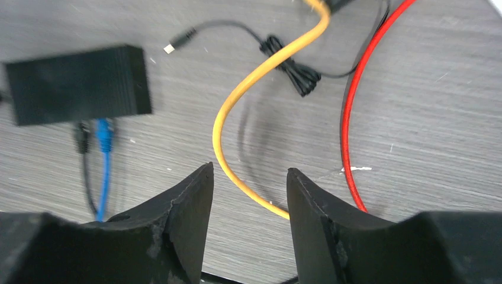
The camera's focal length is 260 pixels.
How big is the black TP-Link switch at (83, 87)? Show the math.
True span ≈ 13.8 cm
Endpoints: (12, 98), (146, 78)
Apparent span = sqrt((146 - 12)^2 + (98 - 78)^2) = 135 px
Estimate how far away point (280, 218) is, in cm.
25.7
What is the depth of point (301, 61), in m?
0.230
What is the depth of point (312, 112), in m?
0.236
